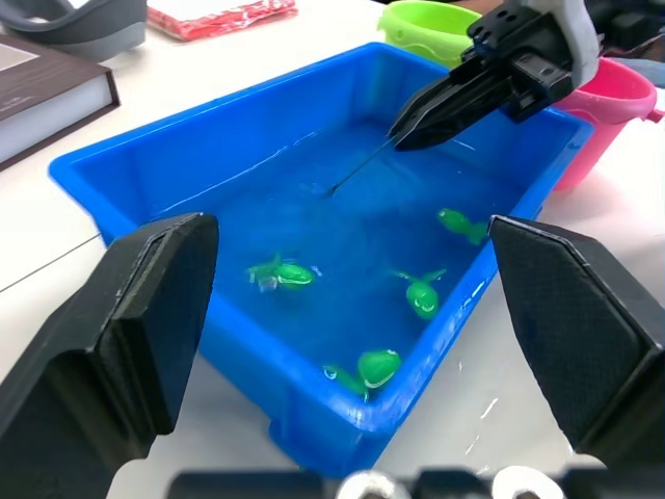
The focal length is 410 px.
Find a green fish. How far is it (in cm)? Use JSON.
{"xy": [453, 220], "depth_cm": 26.8}
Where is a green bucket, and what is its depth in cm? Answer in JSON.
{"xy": [428, 35], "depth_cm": 28.8}
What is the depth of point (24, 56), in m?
0.356
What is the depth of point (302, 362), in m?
0.131
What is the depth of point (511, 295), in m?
0.089
